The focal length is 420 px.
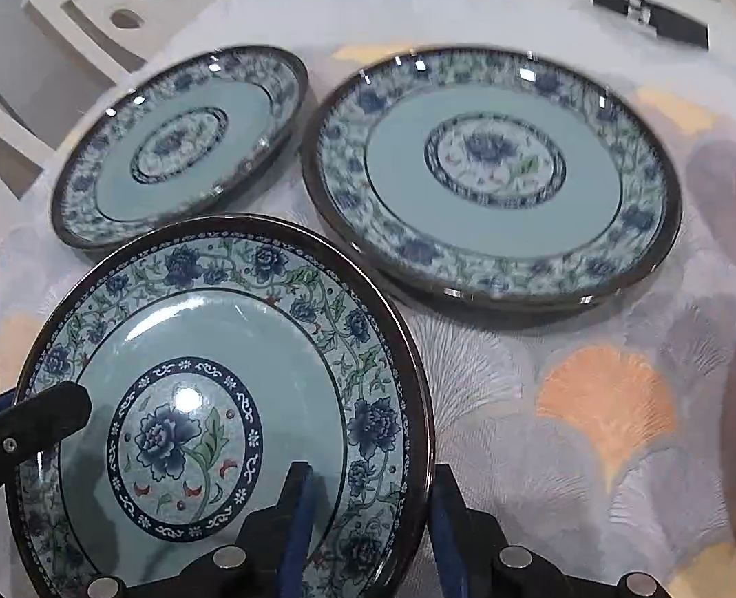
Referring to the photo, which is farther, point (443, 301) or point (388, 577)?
point (443, 301)

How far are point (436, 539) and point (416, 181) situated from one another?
0.143 m

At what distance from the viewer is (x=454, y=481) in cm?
10.3

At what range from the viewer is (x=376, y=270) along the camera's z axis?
6.18 inches

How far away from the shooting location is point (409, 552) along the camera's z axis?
10.0 centimetres

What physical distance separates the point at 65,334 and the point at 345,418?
0.414 ft

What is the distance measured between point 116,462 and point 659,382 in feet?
0.680

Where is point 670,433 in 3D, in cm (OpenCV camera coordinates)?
(11.1, 4.4, 12.0)

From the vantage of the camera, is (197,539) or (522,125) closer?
(197,539)

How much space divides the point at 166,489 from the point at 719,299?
0.237 m

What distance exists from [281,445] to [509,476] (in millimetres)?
75

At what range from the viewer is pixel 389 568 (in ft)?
0.322

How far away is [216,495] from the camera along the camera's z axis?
0.123 m

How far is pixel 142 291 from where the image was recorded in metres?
0.156

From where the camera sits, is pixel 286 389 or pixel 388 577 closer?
pixel 388 577

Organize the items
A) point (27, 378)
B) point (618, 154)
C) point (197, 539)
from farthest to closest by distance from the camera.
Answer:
point (618, 154) → point (27, 378) → point (197, 539)

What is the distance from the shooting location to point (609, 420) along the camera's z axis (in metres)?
0.126

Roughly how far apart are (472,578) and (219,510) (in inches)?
3.54

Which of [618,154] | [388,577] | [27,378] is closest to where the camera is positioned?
[388,577]

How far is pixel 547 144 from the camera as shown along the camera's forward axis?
0.606 ft

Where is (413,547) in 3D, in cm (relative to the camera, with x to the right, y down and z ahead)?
(1.3, 6.7, 10.0)

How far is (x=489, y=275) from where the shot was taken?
6.12 inches

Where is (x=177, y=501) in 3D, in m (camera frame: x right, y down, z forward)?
(-0.066, 0.067, 0.123)
